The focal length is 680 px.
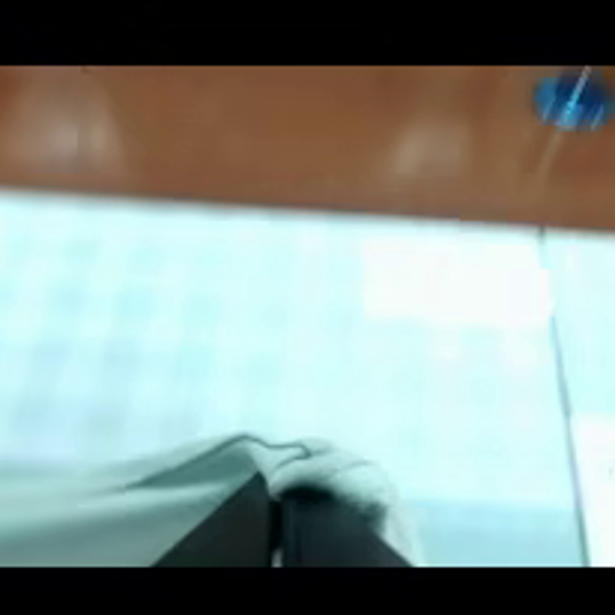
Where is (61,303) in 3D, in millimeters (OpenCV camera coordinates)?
(-282, -5, 772)

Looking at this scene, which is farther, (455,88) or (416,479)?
(455,88)

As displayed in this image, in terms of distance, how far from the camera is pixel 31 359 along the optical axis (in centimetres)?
73.7

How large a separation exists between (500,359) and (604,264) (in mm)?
200

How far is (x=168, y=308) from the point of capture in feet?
2.57

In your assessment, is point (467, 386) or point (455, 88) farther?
point (455, 88)

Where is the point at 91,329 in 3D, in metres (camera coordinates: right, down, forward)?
(-0.243, 0.025, 0.759)

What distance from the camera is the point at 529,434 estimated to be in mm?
716

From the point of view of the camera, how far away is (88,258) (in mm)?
811

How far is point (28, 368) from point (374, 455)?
38.4 centimetres

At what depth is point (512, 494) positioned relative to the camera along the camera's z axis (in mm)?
674

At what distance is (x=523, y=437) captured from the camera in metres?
0.71

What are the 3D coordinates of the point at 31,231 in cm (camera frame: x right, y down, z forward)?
(-33.6, -9.3, 82.7)

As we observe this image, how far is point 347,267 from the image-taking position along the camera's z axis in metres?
0.83

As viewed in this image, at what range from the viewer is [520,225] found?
2.891 feet

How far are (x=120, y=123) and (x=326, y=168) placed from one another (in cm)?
28.7

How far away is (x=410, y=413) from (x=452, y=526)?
12.6 centimetres

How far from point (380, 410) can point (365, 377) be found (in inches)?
1.68

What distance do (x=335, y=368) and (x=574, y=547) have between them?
29.1cm

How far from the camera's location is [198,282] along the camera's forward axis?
809 millimetres
